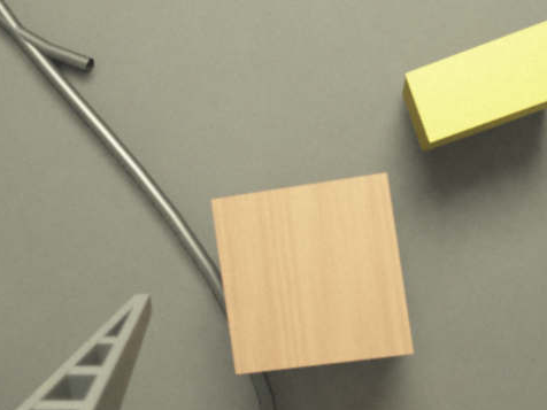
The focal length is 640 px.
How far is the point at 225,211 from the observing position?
19.4 centimetres

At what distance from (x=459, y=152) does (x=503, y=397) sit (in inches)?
3.63

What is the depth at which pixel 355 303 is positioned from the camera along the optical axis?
187 mm

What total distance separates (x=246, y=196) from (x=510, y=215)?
103 mm

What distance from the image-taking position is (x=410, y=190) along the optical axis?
0.778 ft

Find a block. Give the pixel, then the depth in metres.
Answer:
(487, 86), 0.199 metres

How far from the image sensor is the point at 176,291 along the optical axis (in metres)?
0.252

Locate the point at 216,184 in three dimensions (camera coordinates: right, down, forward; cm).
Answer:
(-2.2, -0.8, 25.0)

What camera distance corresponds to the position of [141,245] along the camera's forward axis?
25.4 cm

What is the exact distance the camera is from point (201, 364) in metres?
0.250

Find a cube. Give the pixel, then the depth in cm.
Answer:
(311, 275), 18.9 cm

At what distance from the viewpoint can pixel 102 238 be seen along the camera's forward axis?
0.257 m

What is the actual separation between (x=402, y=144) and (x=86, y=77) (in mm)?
128

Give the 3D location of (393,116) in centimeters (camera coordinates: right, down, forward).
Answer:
(4.5, -3.3, 23.9)

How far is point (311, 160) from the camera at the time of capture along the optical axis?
24.4cm
